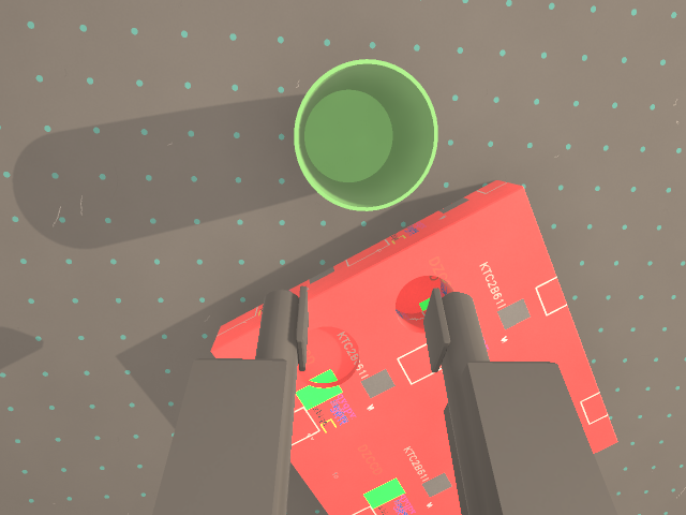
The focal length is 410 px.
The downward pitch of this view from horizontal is 72 deg.
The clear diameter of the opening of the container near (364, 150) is 0.041 meters.
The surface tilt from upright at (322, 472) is 90 deg.
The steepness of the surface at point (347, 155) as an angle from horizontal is 0 deg.
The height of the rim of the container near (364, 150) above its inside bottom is 0.048 meters.
